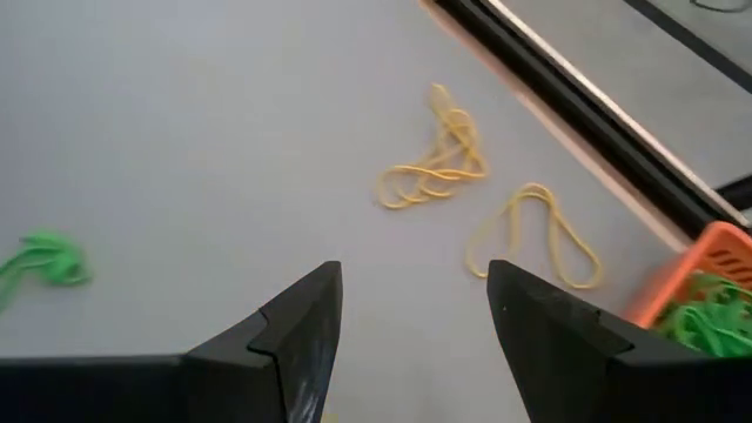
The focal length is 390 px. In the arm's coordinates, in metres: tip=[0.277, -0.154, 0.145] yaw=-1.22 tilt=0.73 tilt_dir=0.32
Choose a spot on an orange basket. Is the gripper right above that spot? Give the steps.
Orange basket: pixel (704, 293)
Where the gripper would land: (392, 326)
Gap right in the picture ≈ 0.188 m
Gap up in the picture ≈ 0.016 m
Picture right, in the arm's axes = (cos(yaw), sin(yaw)) = (cos(-1.22), sin(-1.22)) = (0.344, -0.939)
Picture up, in the arm's axes = (-sin(yaw), cos(yaw)) = (0.939, 0.344)
Move = gap right × picture right + gap up × picture up = 0.188 × (0.344, -0.939) + 0.016 × (0.939, 0.344) = (0.080, -0.171) m
Target = tip + move = (0.277, -0.154) + (0.080, -0.171) = (0.357, -0.325) m
Distance to move = √(0.080² + (-0.171)²) = 0.189 m
Lined up (within 0.02 m)? 0.189 ≥ 0.02, so no
